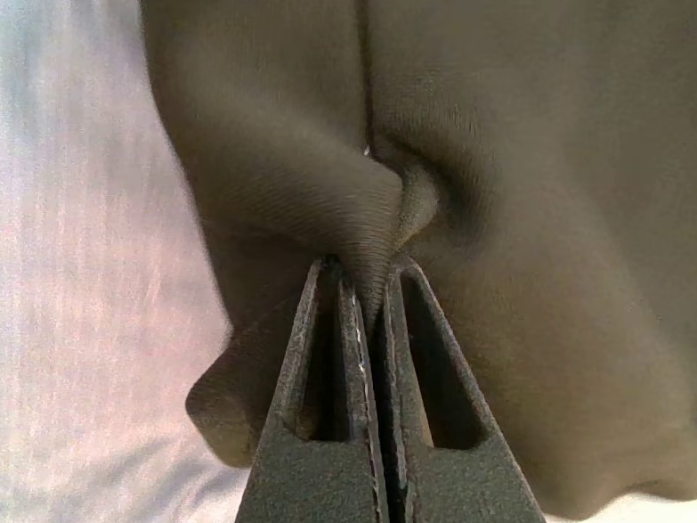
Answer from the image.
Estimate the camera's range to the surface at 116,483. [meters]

0.230

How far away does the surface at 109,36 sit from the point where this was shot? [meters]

0.180

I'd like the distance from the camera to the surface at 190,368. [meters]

0.226

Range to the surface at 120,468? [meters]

0.229

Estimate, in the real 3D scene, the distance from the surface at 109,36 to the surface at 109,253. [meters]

0.073

